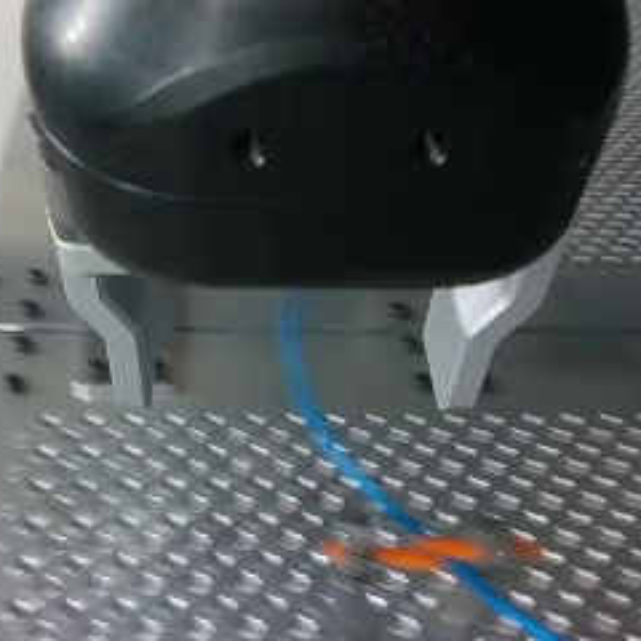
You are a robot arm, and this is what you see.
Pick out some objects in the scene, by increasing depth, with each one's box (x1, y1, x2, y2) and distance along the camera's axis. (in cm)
- orange plastic object: [323, 537, 542, 572], 34.6 cm
- blue cable: [278, 294, 564, 641], 46.2 cm

